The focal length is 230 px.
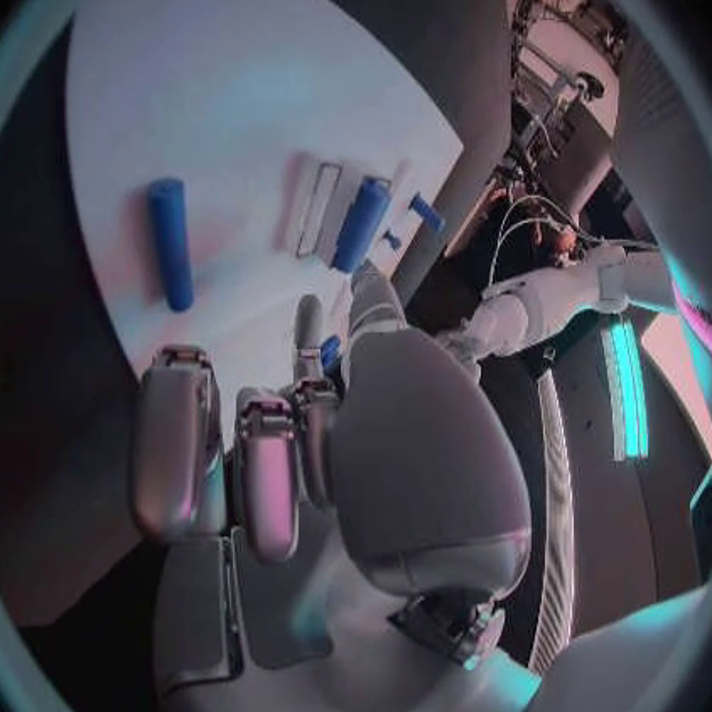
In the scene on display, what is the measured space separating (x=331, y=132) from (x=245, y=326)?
131 mm

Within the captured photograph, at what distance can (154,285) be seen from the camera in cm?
8.3

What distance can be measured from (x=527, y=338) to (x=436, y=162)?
0.979 feet

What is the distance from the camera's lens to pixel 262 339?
8.11 inches

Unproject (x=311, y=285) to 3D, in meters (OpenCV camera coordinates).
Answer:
(-0.043, -0.055, 0.214)

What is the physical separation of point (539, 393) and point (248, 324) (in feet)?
11.573

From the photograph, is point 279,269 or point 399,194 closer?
point 279,269

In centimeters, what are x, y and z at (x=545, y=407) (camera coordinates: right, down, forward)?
(244.9, 50.6, 230.4)

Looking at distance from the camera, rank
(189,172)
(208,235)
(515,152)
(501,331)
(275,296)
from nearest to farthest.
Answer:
(189,172) → (208,235) → (275,296) → (501,331) → (515,152)

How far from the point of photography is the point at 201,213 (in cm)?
8.5

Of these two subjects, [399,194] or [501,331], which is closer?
[399,194]

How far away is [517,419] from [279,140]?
257.6 centimetres

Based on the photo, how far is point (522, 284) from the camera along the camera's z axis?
0.366 meters

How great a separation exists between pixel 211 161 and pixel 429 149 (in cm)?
22.1

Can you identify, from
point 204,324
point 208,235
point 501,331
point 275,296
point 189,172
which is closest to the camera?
point 189,172

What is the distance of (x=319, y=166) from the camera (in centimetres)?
11.0

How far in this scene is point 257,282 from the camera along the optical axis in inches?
5.93

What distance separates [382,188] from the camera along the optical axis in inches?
5.94

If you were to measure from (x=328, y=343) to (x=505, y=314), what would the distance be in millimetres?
310

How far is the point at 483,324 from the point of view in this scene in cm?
36.7

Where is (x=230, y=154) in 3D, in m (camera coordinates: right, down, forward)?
(-0.056, -0.075, 0.079)

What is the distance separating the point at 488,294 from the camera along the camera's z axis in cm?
39.6

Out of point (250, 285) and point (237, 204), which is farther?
point (250, 285)
